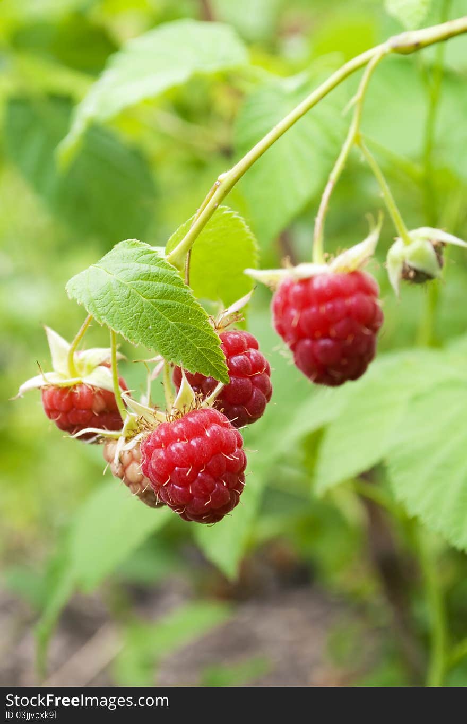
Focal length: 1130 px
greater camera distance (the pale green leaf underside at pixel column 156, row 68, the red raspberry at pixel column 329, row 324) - The pale green leaf underside
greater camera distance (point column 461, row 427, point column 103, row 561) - Point column 103, row 561
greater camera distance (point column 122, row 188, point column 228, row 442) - Point column 122, row 188
